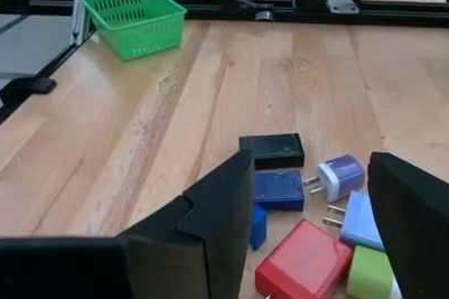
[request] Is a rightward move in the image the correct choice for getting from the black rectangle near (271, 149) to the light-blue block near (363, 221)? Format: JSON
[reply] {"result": "yes"}
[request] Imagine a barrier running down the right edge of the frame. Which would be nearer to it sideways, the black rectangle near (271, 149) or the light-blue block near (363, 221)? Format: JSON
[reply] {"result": "the light-blue block"}
